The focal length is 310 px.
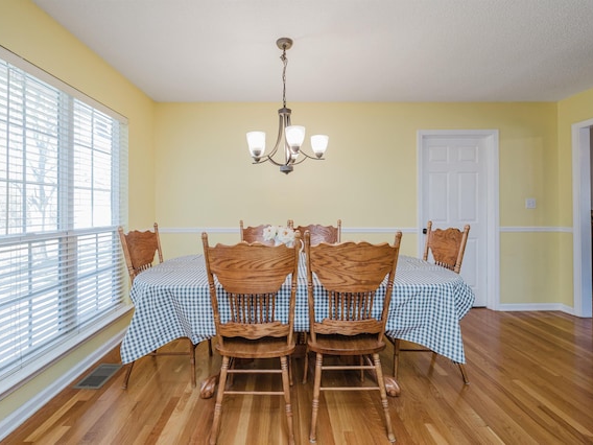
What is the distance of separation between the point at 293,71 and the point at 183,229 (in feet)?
6.70

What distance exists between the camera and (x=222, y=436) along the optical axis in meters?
1.53

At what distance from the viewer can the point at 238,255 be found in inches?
56.1

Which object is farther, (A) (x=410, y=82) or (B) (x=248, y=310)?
(A) (x=410, y=82)

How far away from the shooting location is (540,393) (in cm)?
195

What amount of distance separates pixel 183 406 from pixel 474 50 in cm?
315

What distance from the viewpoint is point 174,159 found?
11.5 ft

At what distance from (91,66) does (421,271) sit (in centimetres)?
282

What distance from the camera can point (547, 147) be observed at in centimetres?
367

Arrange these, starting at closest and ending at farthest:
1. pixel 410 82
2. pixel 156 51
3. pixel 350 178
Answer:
1. pixel 156 51
2. pixel 410 82
3. pixel 350 178

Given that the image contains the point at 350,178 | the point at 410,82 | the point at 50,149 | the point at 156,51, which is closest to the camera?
the point at 50,149

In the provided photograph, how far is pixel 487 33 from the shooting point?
221 centimetres

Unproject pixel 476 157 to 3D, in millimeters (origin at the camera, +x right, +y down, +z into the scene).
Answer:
(2088, -760, 3721)

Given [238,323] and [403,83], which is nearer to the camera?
[238,323]

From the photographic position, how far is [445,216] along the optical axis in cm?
371

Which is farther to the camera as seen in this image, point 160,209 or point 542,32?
point 160,209

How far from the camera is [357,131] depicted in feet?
11.7

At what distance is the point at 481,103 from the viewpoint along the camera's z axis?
3.62 meters

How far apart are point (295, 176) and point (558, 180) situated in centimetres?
299

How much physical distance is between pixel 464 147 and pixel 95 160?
3782mm

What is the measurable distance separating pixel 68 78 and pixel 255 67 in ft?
4.49

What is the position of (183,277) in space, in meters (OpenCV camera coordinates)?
(-0.67, 0.32, 1.82)

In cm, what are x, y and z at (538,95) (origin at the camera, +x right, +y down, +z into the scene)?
(256, -135, 342)
